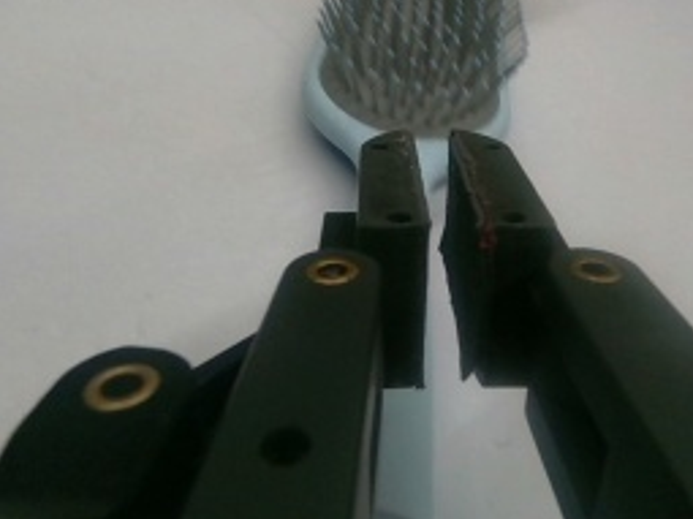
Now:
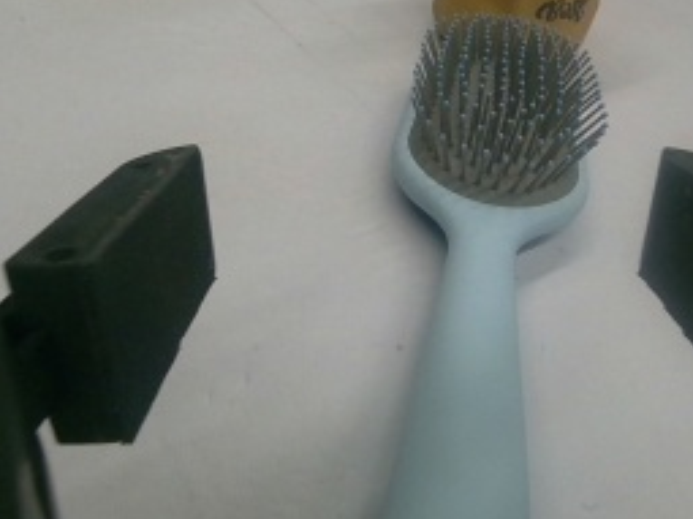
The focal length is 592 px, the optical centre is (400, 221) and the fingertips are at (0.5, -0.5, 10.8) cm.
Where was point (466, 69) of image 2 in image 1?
out of view
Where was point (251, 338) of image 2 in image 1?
[144, 287]
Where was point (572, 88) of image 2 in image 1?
[492, 14]
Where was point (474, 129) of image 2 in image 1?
[386, 56]
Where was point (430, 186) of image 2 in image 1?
[341, 118]
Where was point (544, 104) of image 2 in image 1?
[462, 30]
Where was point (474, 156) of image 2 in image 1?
[386, 86]
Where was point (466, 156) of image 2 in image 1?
[378, 85]
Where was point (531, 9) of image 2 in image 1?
out of view
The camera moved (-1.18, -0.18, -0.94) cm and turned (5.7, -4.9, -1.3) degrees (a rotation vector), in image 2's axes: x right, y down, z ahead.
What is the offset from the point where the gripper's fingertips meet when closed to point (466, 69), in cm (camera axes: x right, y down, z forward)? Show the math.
Same point in image 1: out of view, so can't triangulate
Depth by eye ≈ 21.6 cm
Right of the camera = (x - centre x) * depth / focal length = (466 - 400) * 21.6 / 592 = 2.4 cm
Down from the camera = (y - centre y) * depth / focal length = (69 - 221) * 21.6 / 592 = -5.5 cm
Offset = (right, down, depth) - fingertips = (2.4, -5.5, 21.6) - (0.5, -0.5, 10.8) = (1.9, -5.0, 10.8) cm
Is that point where the fingertips would close? no
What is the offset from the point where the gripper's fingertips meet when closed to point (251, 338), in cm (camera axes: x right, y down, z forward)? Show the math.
Same point in image 1: (144, 287)
Lens distortion: small
With the camera's turn undone = (144, 287) rotated by (-5.7, 4.9, 1.3) degrees = (197, 339)
Parallax in x = 197 - 251 = -54 px
Pixels from centre = 197 - 400 = -203 px
Depth = (focal length * move right - pixels from centre * move ahead) / parallax = (592 * (-1.18) - (-203) * (-0.94)) / (-54) = (-698.56 - 190.82) / (-54) = -889.38 / (-54) = 16.5 cm
Right of the camera = (x - centre x) * depth / focal length = (251 - 400) * 16.5 / 592 = -4.2 cm
Down from the camera = (y - centre y) * depth / focal length = (338 - 221) * 16.5 / 592 = 3.3 cm
Offset = (right, down, depth) - fingertips = (-4.2, 3.3, 16.5) - (0.5, -0.5, 10.8) = (-4.7, 3.8, 5.7) cm
Is that point where the fingertips would close? no
